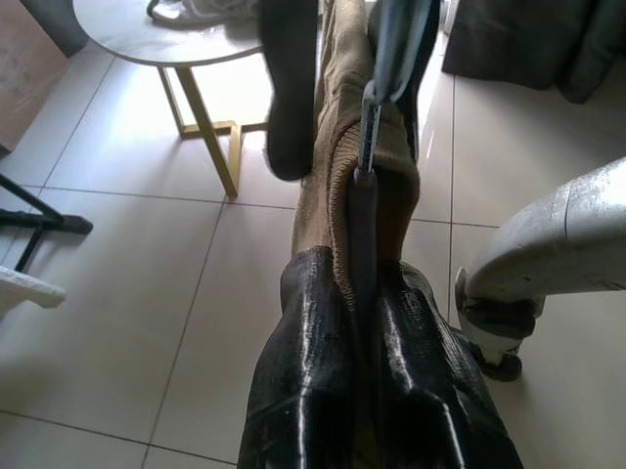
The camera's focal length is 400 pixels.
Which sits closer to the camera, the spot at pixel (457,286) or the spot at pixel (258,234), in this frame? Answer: spot at pixel (457,286)
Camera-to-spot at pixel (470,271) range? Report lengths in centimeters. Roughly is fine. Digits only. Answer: 43
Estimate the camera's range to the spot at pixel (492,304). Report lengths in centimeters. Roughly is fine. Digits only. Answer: 43
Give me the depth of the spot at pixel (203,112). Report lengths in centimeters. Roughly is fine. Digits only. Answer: 83
